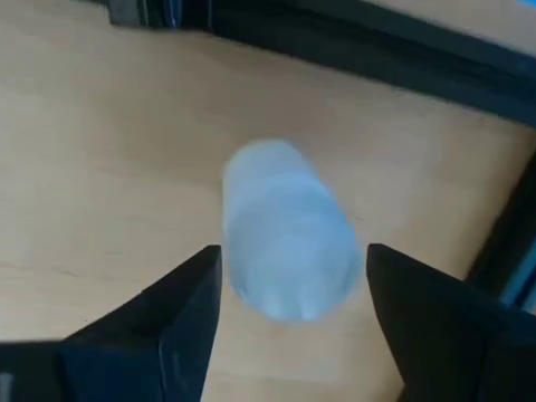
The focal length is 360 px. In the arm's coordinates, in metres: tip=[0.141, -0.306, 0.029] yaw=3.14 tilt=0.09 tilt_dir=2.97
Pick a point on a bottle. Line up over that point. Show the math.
Bottle: pixel (292, 245)
Spot straight below the gripper: (299, 260)
Gap right in the picture ≈ -0.006 m
Gap up in the picture ≈ 0.015 m
Picture right, in the arm's axes = (cos(yaw), sin(yaw)) = (cos(3.14), sin(3.14)) = (-1.000, 0.002)
Picture up, in the arm's axes = (-sin(yaw), cos(yaw)) = (-0.002, -1.000)
Move = gap right · picture right + gap up · picture up = -0.006 · (-1.000, 0.002) + 0.015 · (-0.002, -1.000) = (0.006, -0.015) m
Target = tip + move = (0.141, -0.306) + (0.006, -0.015) = (0.147, -0.321) m
Length of the move = √(0.006² + (-0.015)²) = 0.016 m
Lined up before moving (within 0.02 m)? 0.016 < 0.02, so yes
